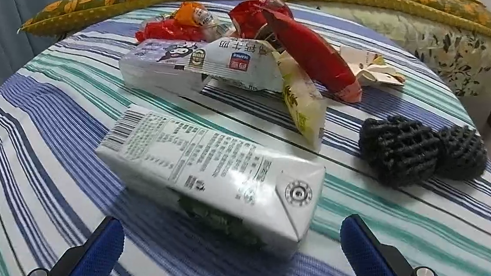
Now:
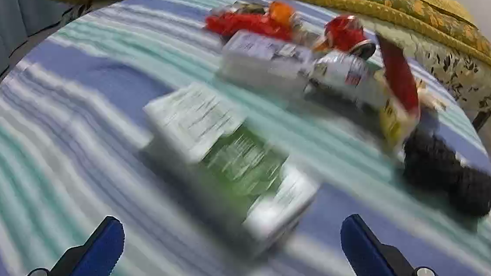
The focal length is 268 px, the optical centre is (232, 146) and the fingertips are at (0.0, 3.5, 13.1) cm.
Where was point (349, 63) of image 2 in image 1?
[235, 46]
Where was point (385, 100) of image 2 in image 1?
[283, 82]
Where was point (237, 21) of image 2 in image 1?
[150, 30]
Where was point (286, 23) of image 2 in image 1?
[191, 21]
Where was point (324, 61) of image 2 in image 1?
[204, 49]
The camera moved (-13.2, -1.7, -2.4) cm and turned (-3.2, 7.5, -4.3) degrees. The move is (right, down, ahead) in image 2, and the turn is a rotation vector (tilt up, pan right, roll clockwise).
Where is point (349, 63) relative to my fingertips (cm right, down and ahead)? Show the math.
Same point in image 1: (235, 46)
Lens distortion: too large to triangulate
Depth by eye: about 23.3 cm
Right of the camera: about 11.3 cm
Down from the camera: about -8.0 cm
From the fingertips = (right, down, depth) - fingertips = (11.3, -8.0, 23.3) - (0.0, 3.5, 13.1) = (11.3, -11.5, 10.2) cm
If I closed now, would that point be between the fingertips? no
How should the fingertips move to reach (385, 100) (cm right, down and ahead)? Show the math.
Same point in image 1: (283, 82)
Lens distortion: too large to triangulate
Depth by eye: about 23.3 cm
Right of the camera: about 15.2 cm
Down from the camera: about -4.6 cm
From the fingertips = (right, down, depth) - fingertips = (15.2, -4.6, 23.3) - (0.0, 3.5, 13.1) = (15.2, -8.1, 10.2) cm
If I closed now, would that point be between the fingertips? no
